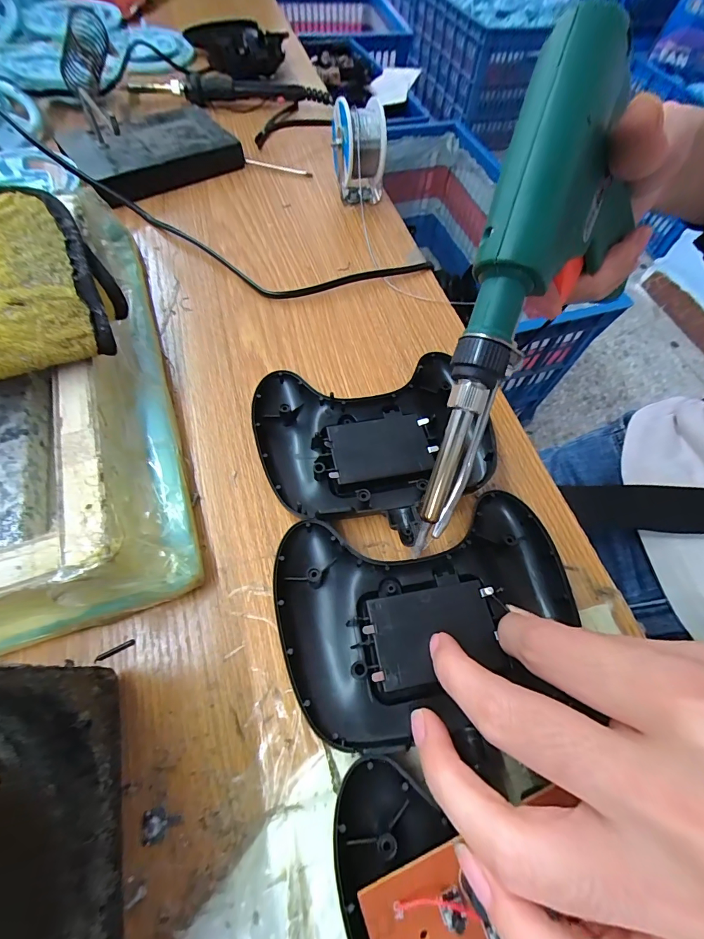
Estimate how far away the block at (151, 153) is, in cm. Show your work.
Edge pixels: (82, 170), (236, 137)
True size ≈ 13.4 cm
Size in pixels = √((236 − 82)² + (170 − 137)²) = 157 px
Focal length ≈ 390 px
Distance = focal length × true size / size in pixels = 390 × 13.4 / 157 = 33.3 cm
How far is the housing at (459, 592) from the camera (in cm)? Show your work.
Edge pixels: (276, 619), (580, 619)
True size ≈ 13.0 cm
Size in pixels = 580 − 276 = 304 px
Distance = focal length × true size / size in pixels = 390 × 13.0 / 304 = 16.7 cm
